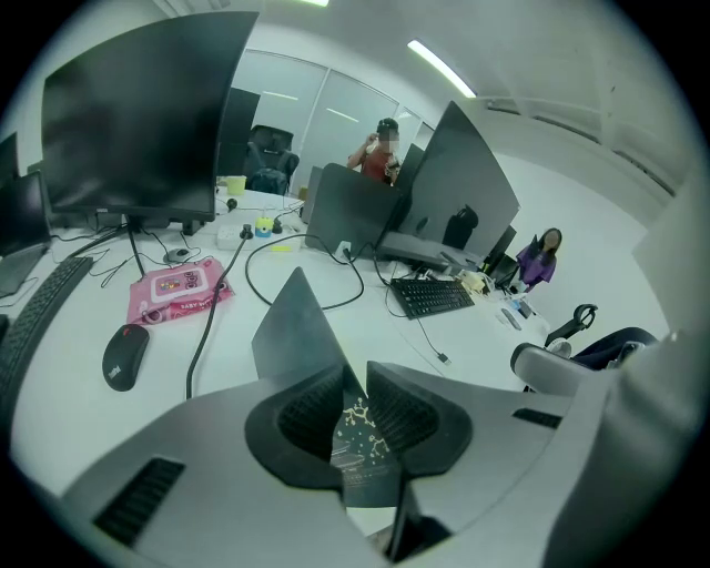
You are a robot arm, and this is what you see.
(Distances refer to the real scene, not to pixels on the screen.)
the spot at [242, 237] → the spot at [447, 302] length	64.0 cm.
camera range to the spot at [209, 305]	22.1 cm.
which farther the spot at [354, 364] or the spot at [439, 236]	The spot at [439, 236].
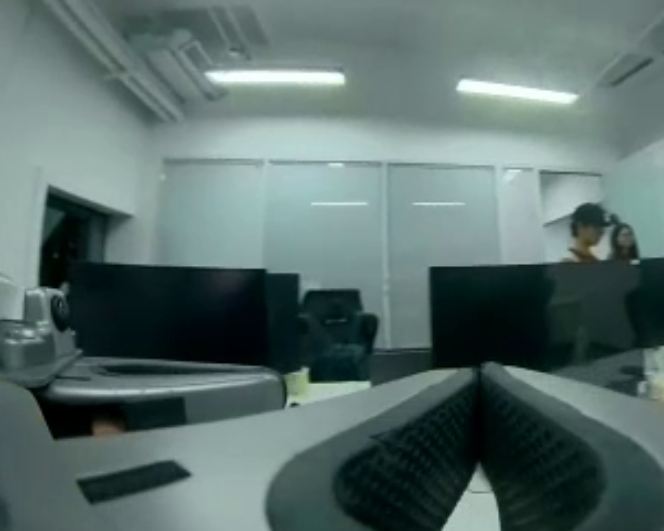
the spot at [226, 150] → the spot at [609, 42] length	437.4 cm.
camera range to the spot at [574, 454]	5.7 cm.
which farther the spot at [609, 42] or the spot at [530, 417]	The spot at [609, 42].
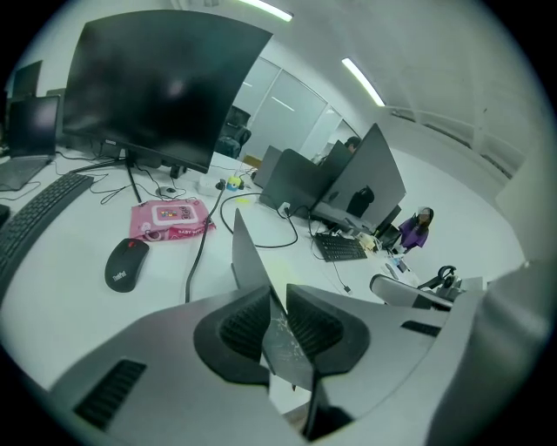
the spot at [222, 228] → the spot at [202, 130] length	24.5 cm.
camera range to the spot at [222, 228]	33.5 cm.
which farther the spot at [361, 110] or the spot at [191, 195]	The spot at [361, 110].
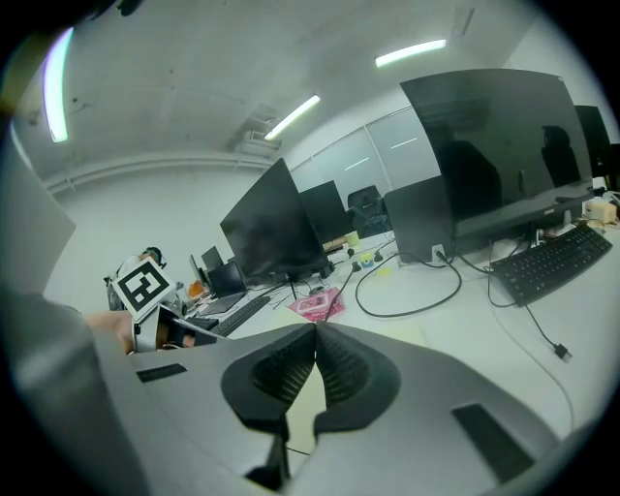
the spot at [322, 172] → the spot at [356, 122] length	126.1 cm.
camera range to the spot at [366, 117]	221.0 cm.
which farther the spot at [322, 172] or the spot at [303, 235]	The spot at [322, 172].
